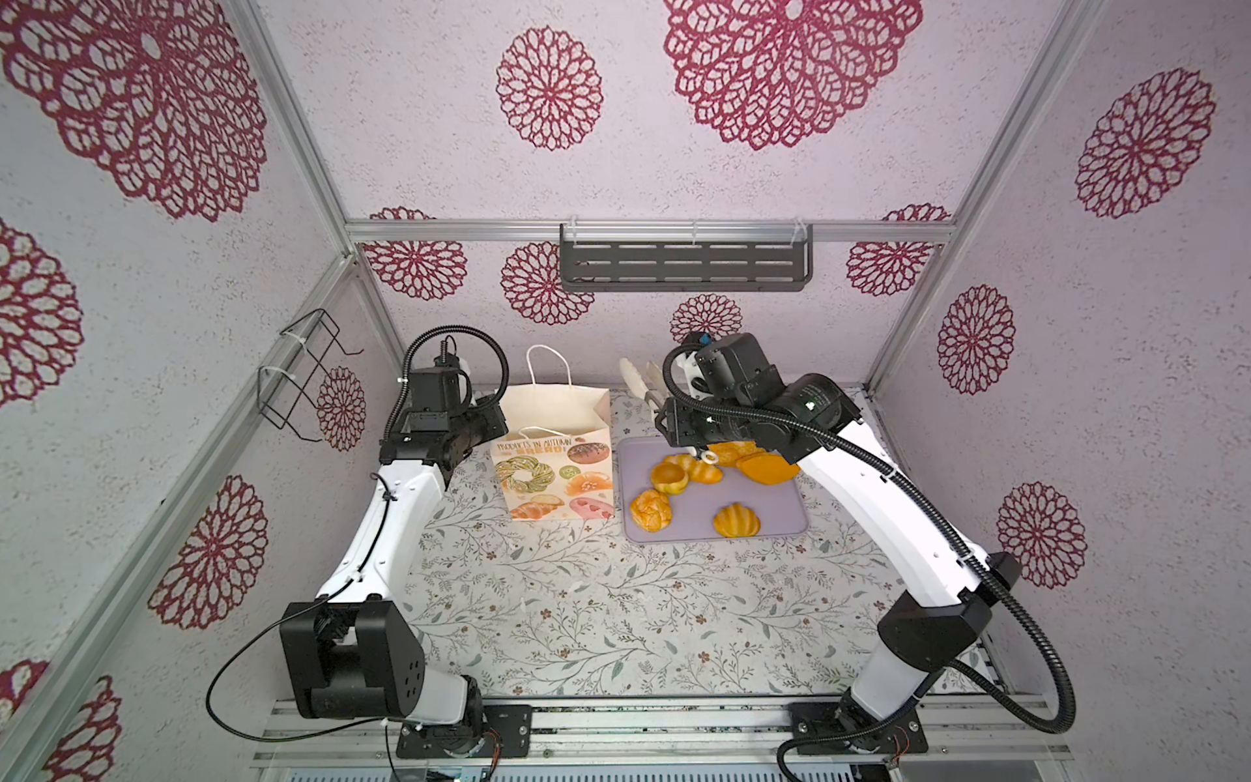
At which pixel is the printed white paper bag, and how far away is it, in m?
(552, 461), 0.865 m
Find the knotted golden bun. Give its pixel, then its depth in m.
(651, 510), 0.967 m
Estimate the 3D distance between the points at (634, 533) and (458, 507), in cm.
37.5
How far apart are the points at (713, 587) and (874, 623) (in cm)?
28.8
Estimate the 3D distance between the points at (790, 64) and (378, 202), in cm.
75.2
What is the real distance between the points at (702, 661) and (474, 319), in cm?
86.1
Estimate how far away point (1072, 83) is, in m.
0.732
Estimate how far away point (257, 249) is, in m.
0.748
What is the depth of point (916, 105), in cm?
80.5
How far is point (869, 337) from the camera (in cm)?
117.4
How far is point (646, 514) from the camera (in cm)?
95.9
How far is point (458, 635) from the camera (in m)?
0.855
